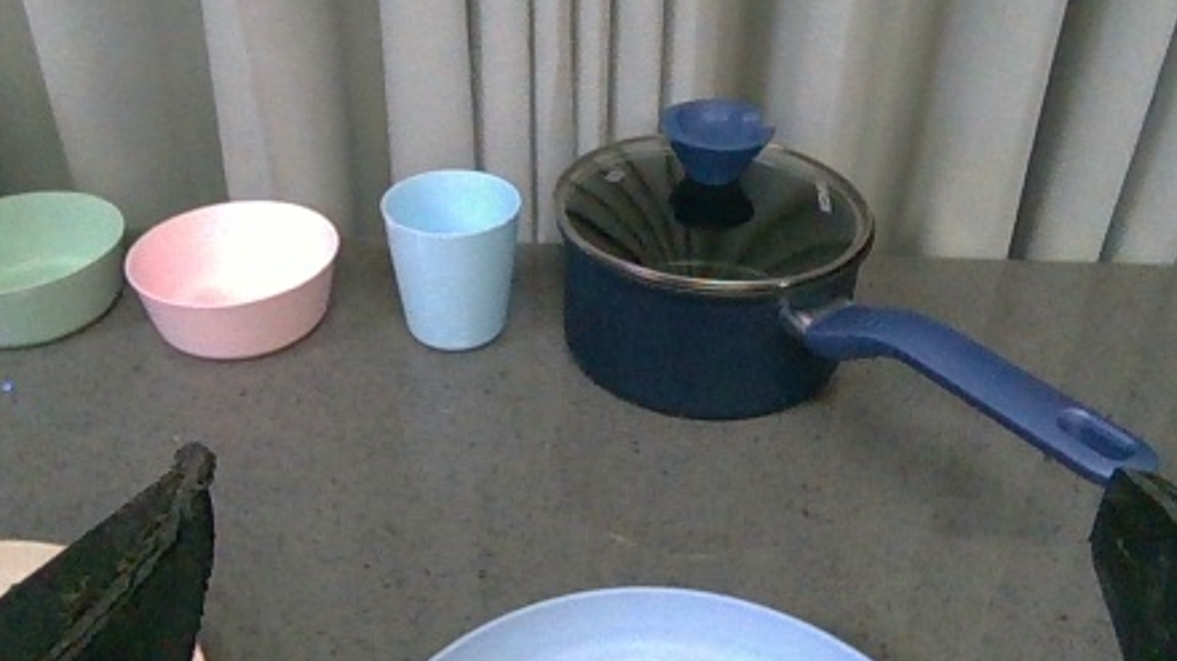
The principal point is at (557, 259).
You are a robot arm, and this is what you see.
Question: Express the location of the blue cup relative to the camera as a 3D vector in m, with the axes being x right, y up, z forward.
Answer: (-0.065, -0.023, 0.593)

